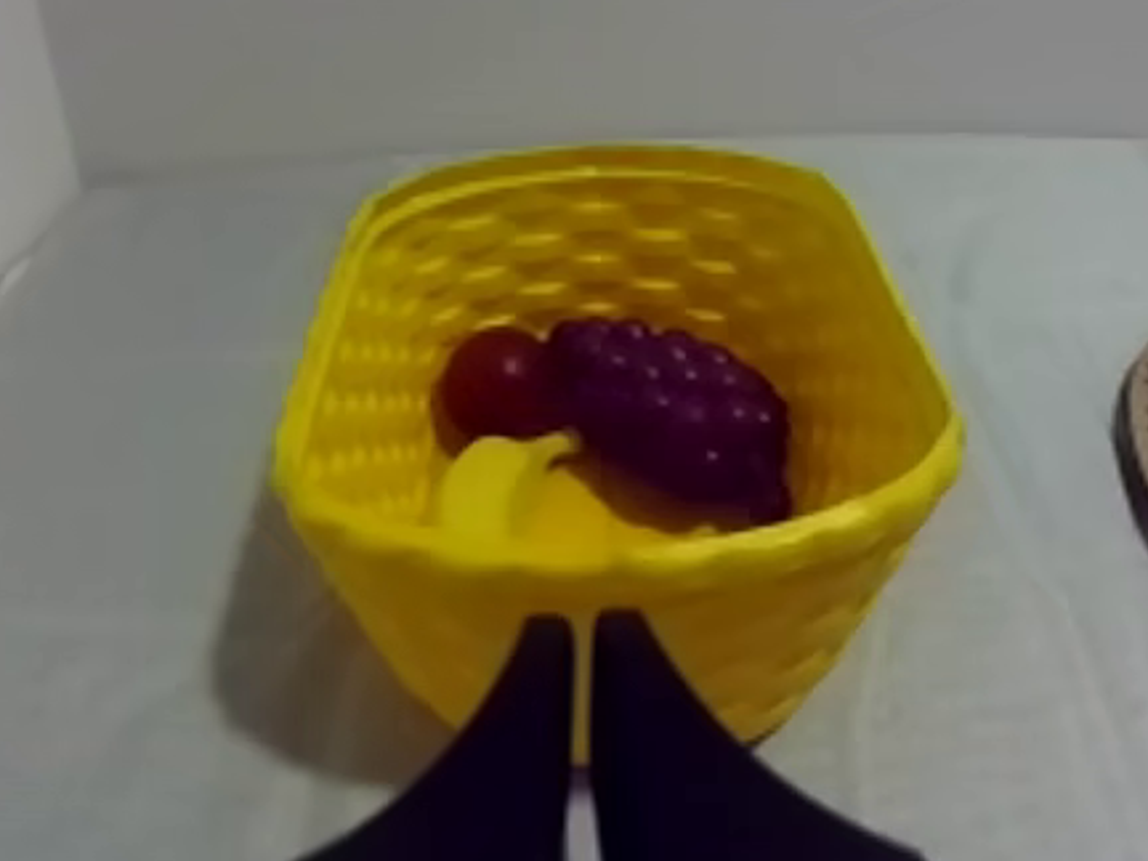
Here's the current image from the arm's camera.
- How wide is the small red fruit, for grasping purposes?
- 4.4 cm.
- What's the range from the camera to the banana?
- 36.8 cm.
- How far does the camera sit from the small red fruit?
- 40.3 cm.
